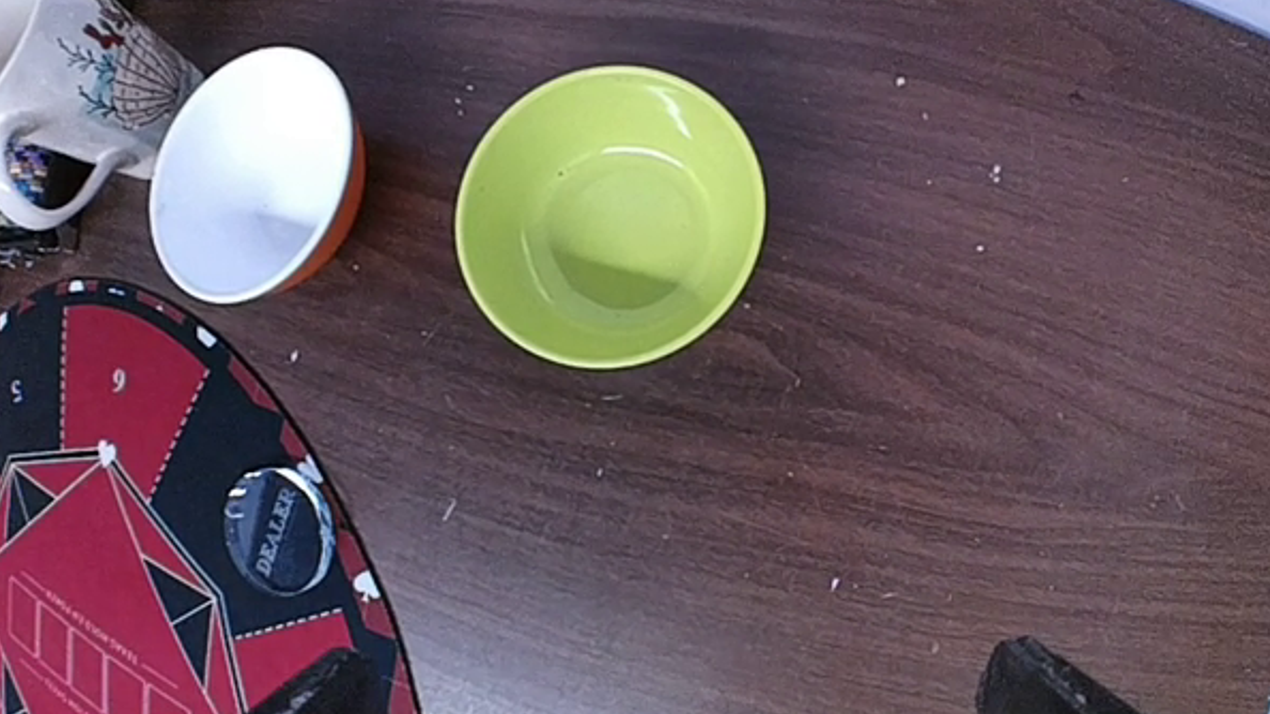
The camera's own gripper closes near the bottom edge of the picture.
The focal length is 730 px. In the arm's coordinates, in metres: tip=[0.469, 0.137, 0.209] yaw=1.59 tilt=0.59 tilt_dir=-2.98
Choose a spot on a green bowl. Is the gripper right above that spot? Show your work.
Green bowl: at (610, 206)
Going straight down, the gripper lands at: (729, 528)
Gap right in the picture ≈ -0.043 m
Gap up in the picture ≈ 0.132 m
Picture right, in the arm's axes = (cos(yaw), sin(yaw)) = (cos(1.59), sin(1.59)) = (-0.019, 1.000)
Picture up, in the arm's axes = (-sin(yaw), cos(yaw)) = (-1.000, -0.019)
Move = gap right * picture right + gap up * picture up = -0.043 * (-0.019, 1.000) + 0.132 * (-1.000, -0.019) = (-0.131, -0.046) m
New position = tip + move = (0.469, 0.137) + (-0.131, -0.046) = (0.338, 0.091) m
Length of the move = sqrt((-0.131)^2 + (-0.046)^2) = 0.139 m
Lined up (within 0.02 m)? 0.139 >= 0.02, so no
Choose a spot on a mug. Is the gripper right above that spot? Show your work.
Mug: at (78, 80)
Going straight down, the gripper lands at: (729, 528)
Gap right in the picture ≈ -0.283 m
Gap up in the picture ≈ 0.191 m
Picture right, in the arm's axes = (cos(yaw), sin(yaw)) = (cos(1.59), sin(1.59)) = (-0.019, 1.000)
Picture up, in the arm's axes = (-sin(yaw), cos(yaw)) = (-1.000, -0.019)
Move = gap right * picture right + gap up * picture up = -0.283 * (-0.019, 1.000) + 0.191 * (-1.000, -0.019) = (-0.186, -0.287) m
New position = tip + move = (0.469, 0.137) + (-0.186, -0.287) = (0.283, -0.150) m
Length of the move = sqrt((-0.186)^2 + (-0.287)^2) = 0.342 m
Lined up (within 0.02 m)? 0.342 >= 0.02, so no
